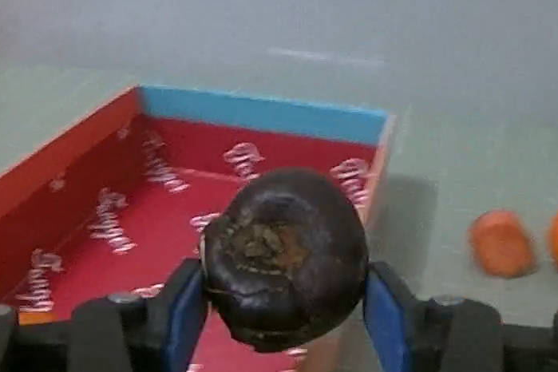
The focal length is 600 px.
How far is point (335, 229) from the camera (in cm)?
12.9
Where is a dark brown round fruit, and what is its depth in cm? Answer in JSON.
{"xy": [285, 255], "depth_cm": 12.6}
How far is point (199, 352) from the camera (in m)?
0.243
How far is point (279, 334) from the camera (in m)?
0.123
